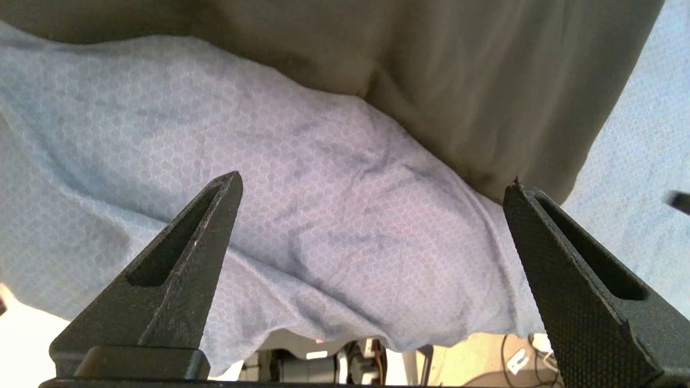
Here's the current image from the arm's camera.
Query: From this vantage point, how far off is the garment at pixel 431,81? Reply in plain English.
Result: Approximately 25.8cm.
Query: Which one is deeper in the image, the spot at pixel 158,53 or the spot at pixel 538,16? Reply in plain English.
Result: That would be the spot at pixel 538,16.
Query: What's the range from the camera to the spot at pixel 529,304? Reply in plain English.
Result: That's 37.6cm.
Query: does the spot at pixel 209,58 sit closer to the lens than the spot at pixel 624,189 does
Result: yes
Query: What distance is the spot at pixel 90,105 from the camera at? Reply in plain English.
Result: It's about 21.9cm away.
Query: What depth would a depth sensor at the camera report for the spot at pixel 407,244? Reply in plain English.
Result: Somewhere near 30.0cm.
